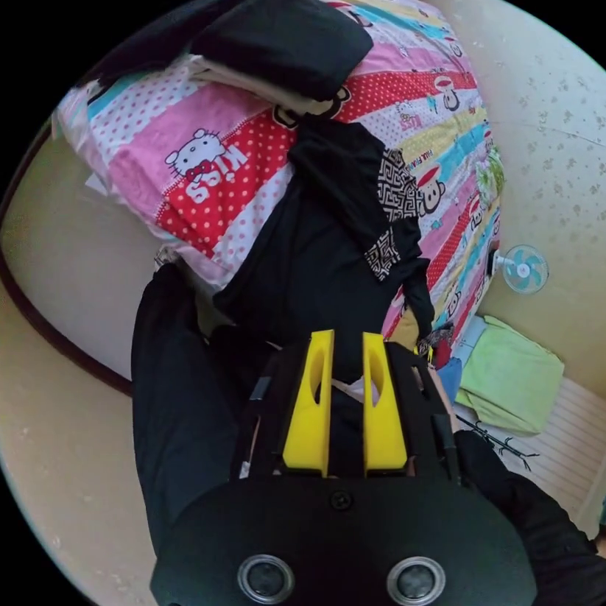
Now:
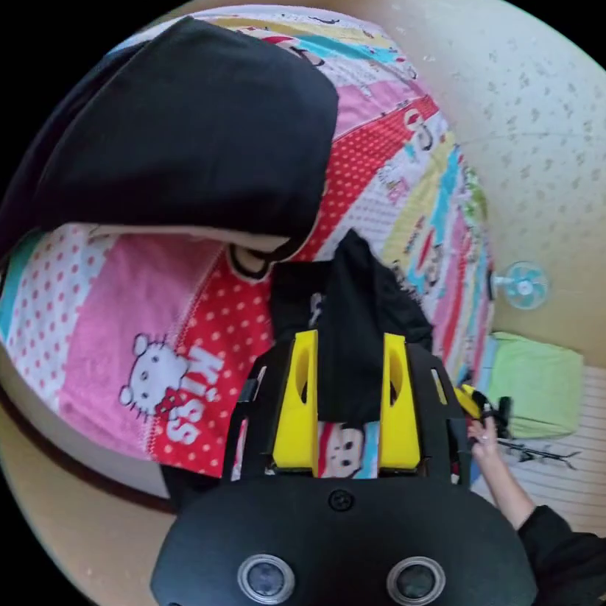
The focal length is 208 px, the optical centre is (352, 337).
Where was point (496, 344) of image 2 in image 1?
[483, 327]
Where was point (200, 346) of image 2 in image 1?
[236, 146]
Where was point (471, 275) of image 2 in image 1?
[472, 234]
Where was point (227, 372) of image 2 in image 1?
[246, 166]
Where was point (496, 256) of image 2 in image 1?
[503, 235]
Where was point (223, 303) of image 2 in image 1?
[261, 131]
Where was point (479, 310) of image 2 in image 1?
[473, 274]
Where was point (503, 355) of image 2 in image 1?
[487, 338]
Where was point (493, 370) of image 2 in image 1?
[474, 349]
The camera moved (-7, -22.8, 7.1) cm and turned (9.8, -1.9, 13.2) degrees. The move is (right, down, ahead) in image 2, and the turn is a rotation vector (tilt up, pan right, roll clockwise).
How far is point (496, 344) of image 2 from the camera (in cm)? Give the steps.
In image 1: (483, 327)
Lens distortion: too large to triangulate
Depth ≈ 216.7 cm
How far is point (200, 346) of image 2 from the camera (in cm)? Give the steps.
In image 1: (236, 146)
Lens distortion: too large to triangulate
Depth ≈ 19.5 cm
